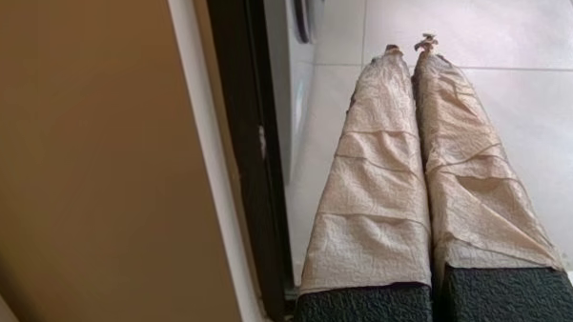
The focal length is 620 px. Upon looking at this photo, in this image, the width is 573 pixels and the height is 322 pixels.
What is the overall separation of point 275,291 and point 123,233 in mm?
297

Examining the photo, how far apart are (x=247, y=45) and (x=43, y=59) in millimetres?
165

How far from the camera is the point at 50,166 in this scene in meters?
0.563

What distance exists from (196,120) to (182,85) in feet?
0.130

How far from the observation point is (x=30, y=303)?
0.728 metres

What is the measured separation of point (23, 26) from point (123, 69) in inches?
2.91

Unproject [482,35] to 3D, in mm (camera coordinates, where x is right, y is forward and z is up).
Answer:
(504, 1521, 319)

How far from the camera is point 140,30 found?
458mm

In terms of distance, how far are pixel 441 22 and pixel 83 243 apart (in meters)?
1.173

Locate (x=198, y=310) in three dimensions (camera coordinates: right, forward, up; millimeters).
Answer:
(-94, 726, -165)

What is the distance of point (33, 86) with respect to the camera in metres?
0.501

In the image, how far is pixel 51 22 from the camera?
45.8cm

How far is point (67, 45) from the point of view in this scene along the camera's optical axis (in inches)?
18.53

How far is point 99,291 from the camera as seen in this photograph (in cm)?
70.4

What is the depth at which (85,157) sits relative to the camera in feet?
1.815

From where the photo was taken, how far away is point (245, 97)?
59.7 cm

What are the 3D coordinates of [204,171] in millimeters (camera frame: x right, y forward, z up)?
(-69, 558, -8)
